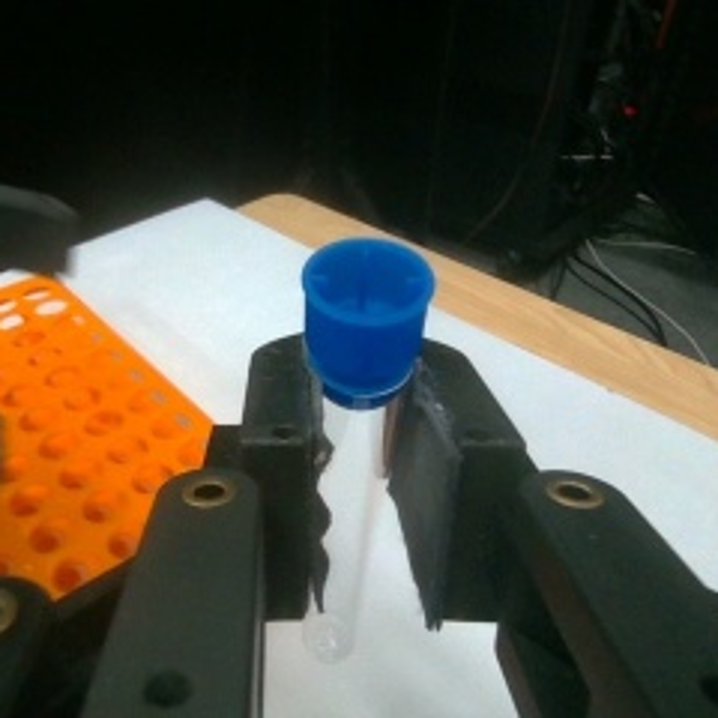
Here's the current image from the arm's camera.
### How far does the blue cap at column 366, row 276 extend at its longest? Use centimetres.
2 cm.

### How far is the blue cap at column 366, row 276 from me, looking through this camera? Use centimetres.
8 cm.

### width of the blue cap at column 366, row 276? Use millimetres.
14 mm.

